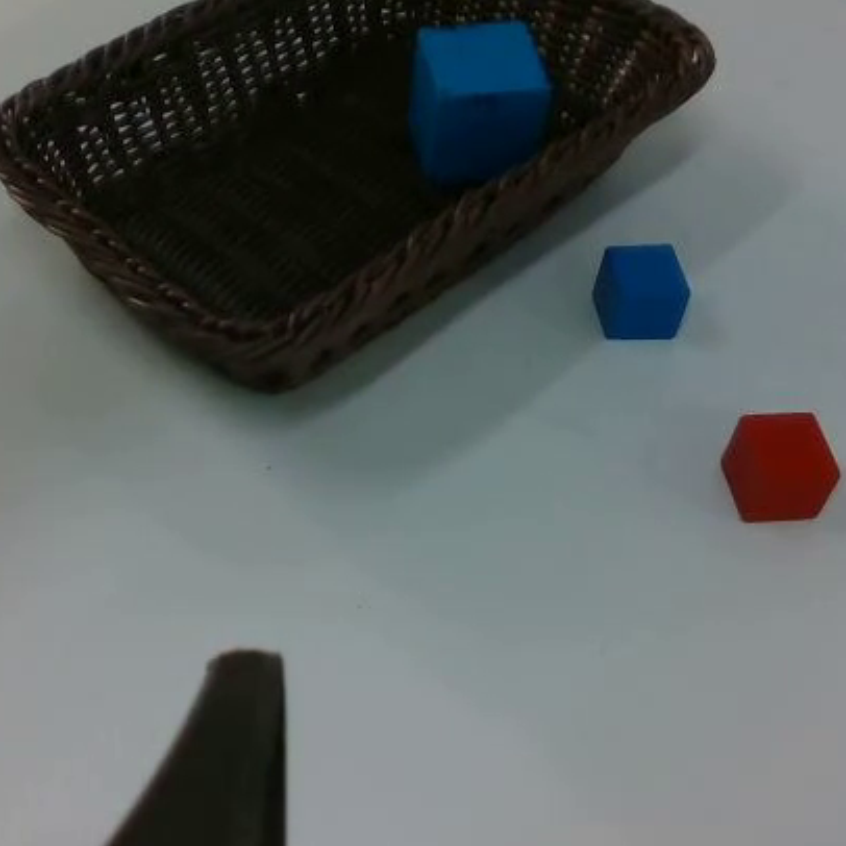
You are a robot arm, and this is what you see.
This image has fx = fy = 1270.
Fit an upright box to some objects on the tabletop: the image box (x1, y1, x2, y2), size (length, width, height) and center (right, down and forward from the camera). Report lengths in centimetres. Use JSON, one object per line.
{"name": "red cube", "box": [721, 413, 840, 523], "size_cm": [3.1, 3.1, 2.9], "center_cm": [12.9, 1.9, 49.4]}

